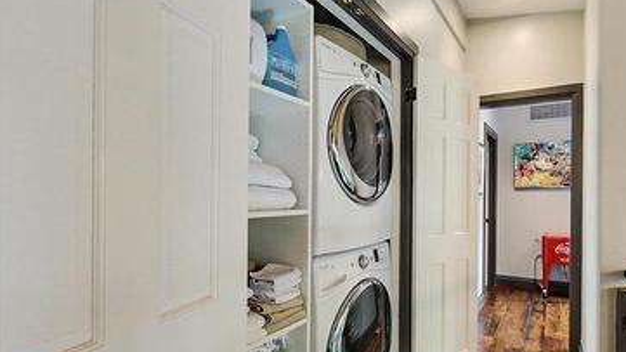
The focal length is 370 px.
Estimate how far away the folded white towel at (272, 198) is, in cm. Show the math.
Edges: (248, 198), (297, 198)
True span ≈ 15.8 cm
Apparent span = 297 - 248 = 49 px
Depth = focal length * true span / apparent span = 370 * 15.8 / 49 = 119.3 cm
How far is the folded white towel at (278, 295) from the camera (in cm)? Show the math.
Edges: (248, 297), (301, 294)
True span ≈ 17.7 cm
Apparent span = sqrt((301 - 248)^2 + (297 - 294)^2) = 53 px
Depth = focal length * true span / apparent span = 370 * 17.7 / 53 = 123.6 cm
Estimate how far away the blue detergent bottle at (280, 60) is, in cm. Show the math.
Edges: (280, 26), (280, 91)
True span ≈ 22.4 cm
Apparent span = 91 - 26 = 65 px
Depth = focal length * true span / apparent span = 370 * 22.4 / 65 = 127.5 cm
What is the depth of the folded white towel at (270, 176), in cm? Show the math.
Edges: (248, 177), (292, 181)
True span ≈ 14.4 cm
Apparent span = sqrt((292 - 248)^2 + (181 - 177)^2) = 44 px
Depth = focal length * true span / apparent span = 370 * 14.4 / 44 = 121.1 cm
